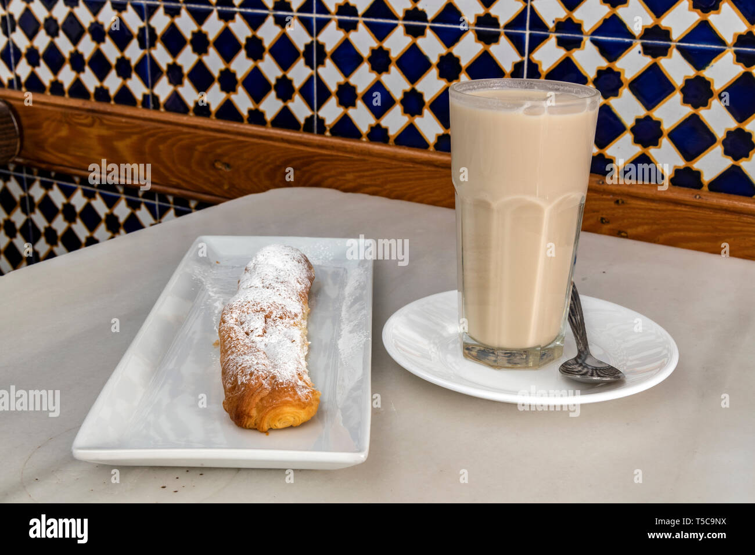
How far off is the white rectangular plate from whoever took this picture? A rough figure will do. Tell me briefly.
In this image, the depth of the white rectangular plate is roughly 56cm.
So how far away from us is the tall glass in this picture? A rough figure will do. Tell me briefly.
The tall glass is at a depth of 57cm.
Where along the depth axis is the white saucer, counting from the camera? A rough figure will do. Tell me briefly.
The white saucer appears at a camera distance of 57cm.
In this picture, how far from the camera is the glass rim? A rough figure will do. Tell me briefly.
The camera is separated from the glass rim by 61cm.
